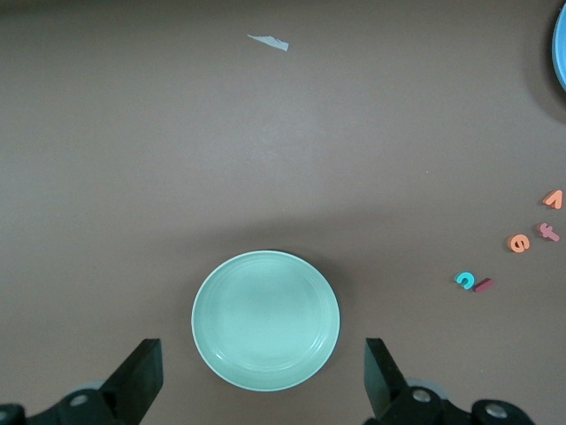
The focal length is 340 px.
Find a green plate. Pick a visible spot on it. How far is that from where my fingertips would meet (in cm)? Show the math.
Where the fingertips would meet: pixel (264, 346), depth ≈ 16.4 cm
Green plate: pixel (266, 314), depth ≈ 47.7 cm
Forward = object depth − fingertip depth = 47.7 − 16.4 = 31.3 cm
Right of the fingertips ≈ -1.6 cm
Down from the fingertips ≈ 7.4 cm
Distance = √(forward² + right² + down²) = √(31.3² + (-1.6)² + 7.4²) = 32.2 cm
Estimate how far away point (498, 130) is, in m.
0.457
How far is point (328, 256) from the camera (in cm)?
47.3
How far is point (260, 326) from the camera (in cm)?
47.8
